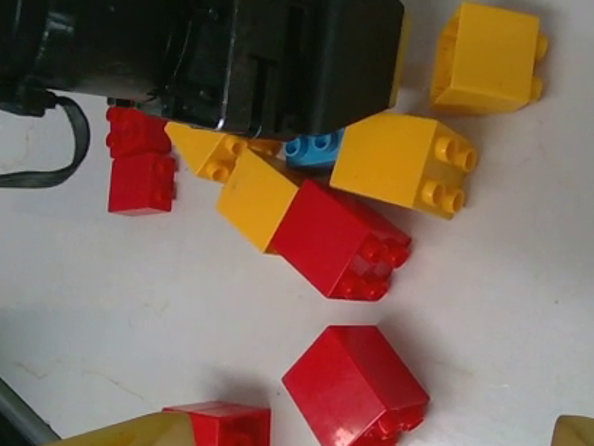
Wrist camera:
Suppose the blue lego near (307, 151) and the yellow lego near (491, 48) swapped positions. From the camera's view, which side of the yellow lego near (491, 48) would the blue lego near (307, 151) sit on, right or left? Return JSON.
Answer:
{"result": "right"}
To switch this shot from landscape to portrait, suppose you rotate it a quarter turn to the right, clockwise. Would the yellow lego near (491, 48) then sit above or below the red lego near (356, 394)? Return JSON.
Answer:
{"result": "below"}
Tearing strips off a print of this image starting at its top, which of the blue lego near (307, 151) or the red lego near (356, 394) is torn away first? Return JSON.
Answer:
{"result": "the blue lego"}
